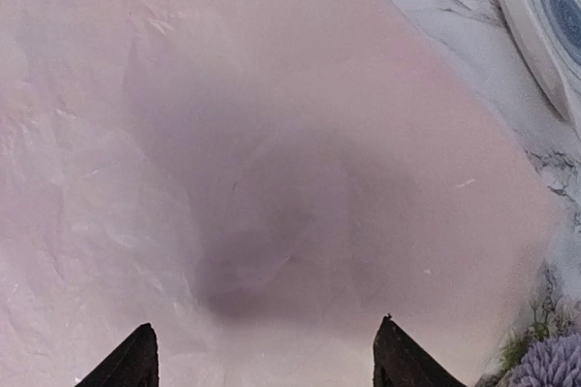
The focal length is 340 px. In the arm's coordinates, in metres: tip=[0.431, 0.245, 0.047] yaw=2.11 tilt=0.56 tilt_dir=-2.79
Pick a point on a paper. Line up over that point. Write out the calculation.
Paper: at (219, 149)
Going straight down, the gripper lands at: (256, 316)
Error right in the picture: about -0.013 m
Error up in the picture: about 0.065 m
Picture right, in the arm's axes = (cos(yaw), sin(yaw)) = (cos(2.11), sin(2.11)) = (-0.513, 0.858)
Picture up, in the arm's axes = (-sin(yaw), cos(yaw)) = (-0.858, -0.513)
Move = error right * picture right + error up * picture up = -0.013 * (-0.513, 0.858) + 0.065 * (-0.858, -0.513) = (-0.049, -0.044) m
New position = tip + move = (0.431, 0.245) + (-0.049, -0.044) = (0.382, 0.201) m
Distance to move = sqrt((-0.049)^2 + (-0.044)^2) = 0.066 m
Lined up before the move (within 0.02 m)? 0.066 >= 0.02, so no
